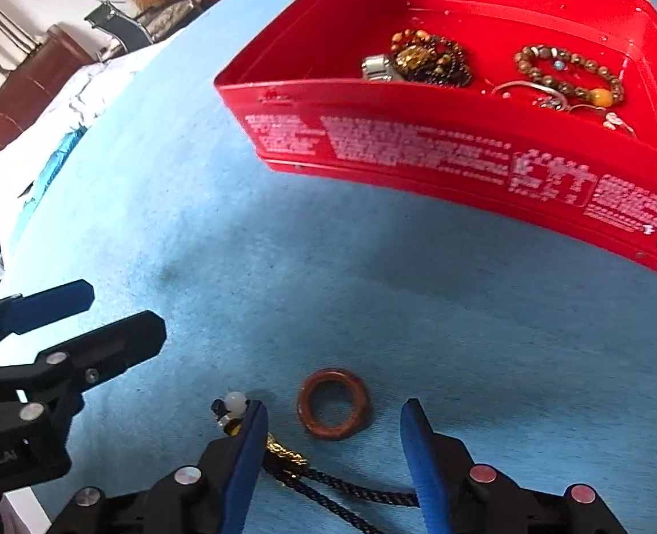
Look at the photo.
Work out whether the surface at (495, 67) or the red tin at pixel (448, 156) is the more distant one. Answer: the surface at (495, 67)
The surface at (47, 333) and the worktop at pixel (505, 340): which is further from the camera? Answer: the surface at (47, 333)
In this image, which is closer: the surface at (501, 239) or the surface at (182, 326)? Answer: the surface at (501, 239)
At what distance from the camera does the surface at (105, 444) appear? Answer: roughly 15.0 centimeters
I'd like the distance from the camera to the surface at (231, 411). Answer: roughly 13.2 centimeters
